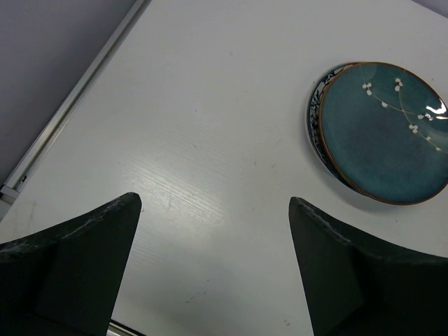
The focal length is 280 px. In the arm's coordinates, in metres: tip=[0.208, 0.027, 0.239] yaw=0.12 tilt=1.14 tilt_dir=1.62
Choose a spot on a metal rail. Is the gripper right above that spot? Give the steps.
Metal rail: pixel (63, 118)
Where the gripper would land: (194, 225)
Gap right in the image ~ -0.196 m
Gap up in the image ~ 0.149 m
Image right, in the arm's axes = (cos(yaw), sin(yaw)) = (cos(0.12), sin(0.12)) = (0.993, 0.120)
Image up, in the arm's axes = (-sin(yaw), cos(yaw)) = (-0.120, 0.993)
Move = gap right * image right + gap up * image up = -0.196 * (0.993, 0.120) + 0.149 * (-0.120, 0.993) = (-0.213, 0.124) m
Goal = tip + move = (0.208, 0.027) + (-0.213, 0.124) = (-0.005, 0.151) m
Distance to move = sqrt((-0.213)**2 + 0.124**2) = 0.246 m
Lined up (within 0.02 m)? 0.246 >= 0.02, so no
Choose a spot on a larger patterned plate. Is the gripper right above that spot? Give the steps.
Larger patterned plate: pixel (315, 106)
Where the gripper would land: (194, 225)
Gap right in the image ~ 0.163 m
Gap up in the image ~ 0.166 m
Image right, in the arm's axes = (cos(yaw), sin(yaw)) = (cos(0.12), sin(0.12)) = (0.993, 0.120)
Image up, in the arm's axes = (-sin(yaw), cos(yaw)) = (-0.120, 0.993)
Move = gap right * image right + gap up * image up = 0.163 * (0.993, 0.120) + 0.166 * (-0.120, 0.993) = (0.142, 0.184) m
Goal = tip + move = (0.208, 0.027) + (0.142, 0.184) = (0.350, 0.211) m
Distance to move = sqrt(0.142**2 + 0.184**2) = 0.232 m
Lined up (within 0.02 m)? 0.232 >= 0.02, so no
